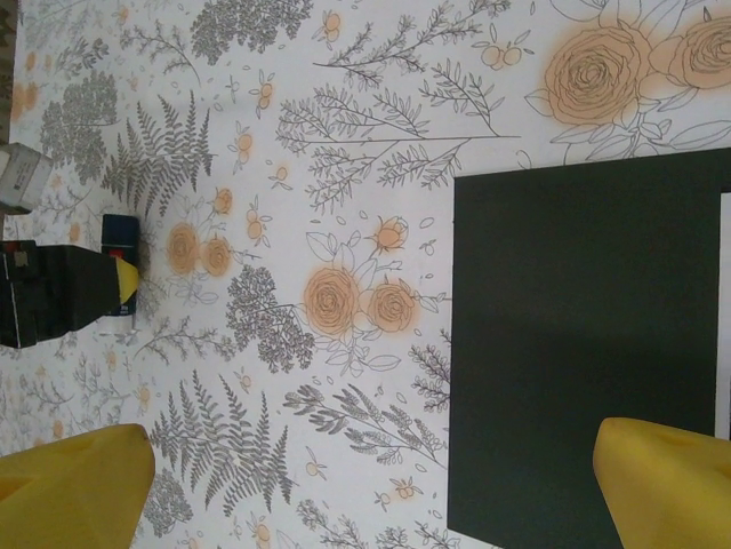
The depth of pixel x=318, y=462 is 10.6 inches.
The distance from the camera to pixel x=26, y=426 exceeds that to pixel x=157, y=230 by 5.3 inches.
Pixel x=621, y=78 has a depth from the camera of 7.2 inches.
Between pixel x=481, y=253 and pixel x=59, y=410, the one lying at greater depth is pixel x=59, y=410.
